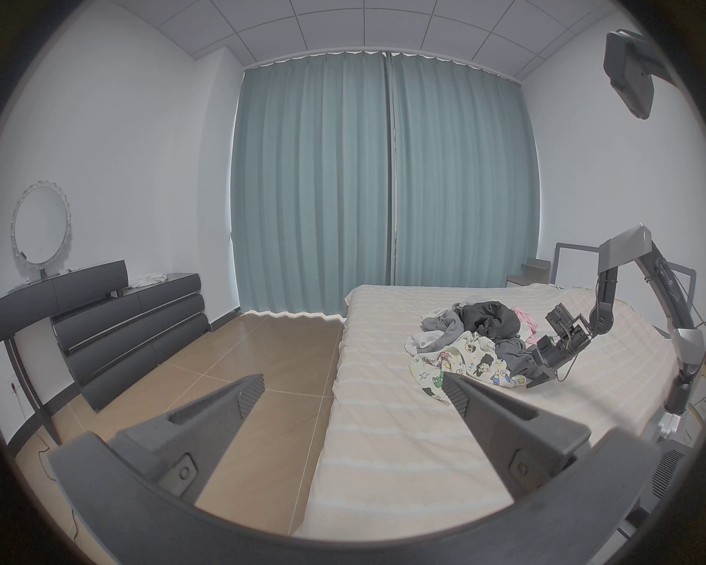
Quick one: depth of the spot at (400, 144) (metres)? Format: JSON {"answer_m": 1.46}
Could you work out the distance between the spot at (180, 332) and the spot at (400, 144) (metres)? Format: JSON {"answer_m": 2.44}
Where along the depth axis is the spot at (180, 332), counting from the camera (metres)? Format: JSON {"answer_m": 1.14}
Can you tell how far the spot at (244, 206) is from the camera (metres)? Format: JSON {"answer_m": 1.67}
